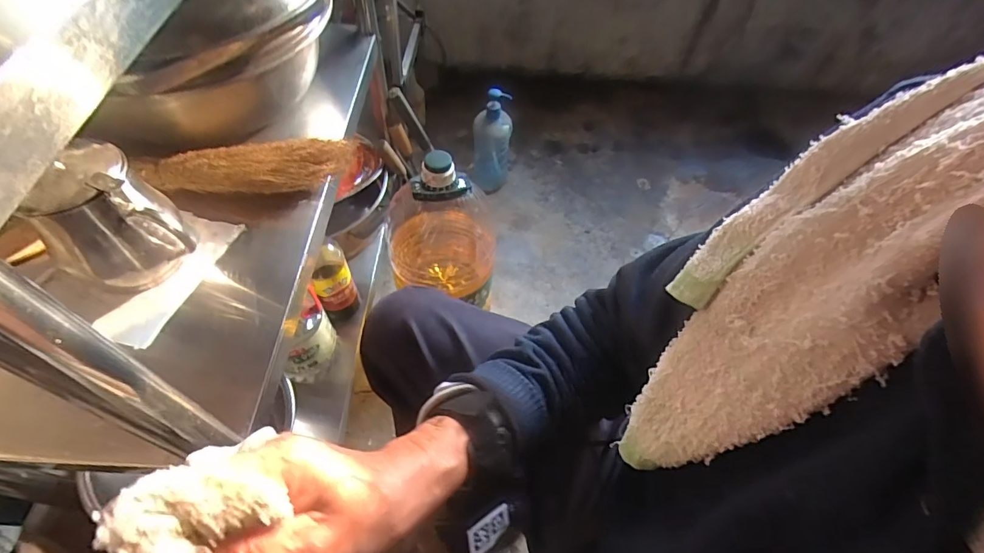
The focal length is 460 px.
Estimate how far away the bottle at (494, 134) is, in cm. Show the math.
Edges: (494, 87), (490, 193)
True size ≈ 27.4 cm
Apparent size = √((494 - 490)² + (193 - 87)²) = 106 px
Depth = focal length · true size / apparent size = 460 · 27.4 / 106 = 118.9 cm
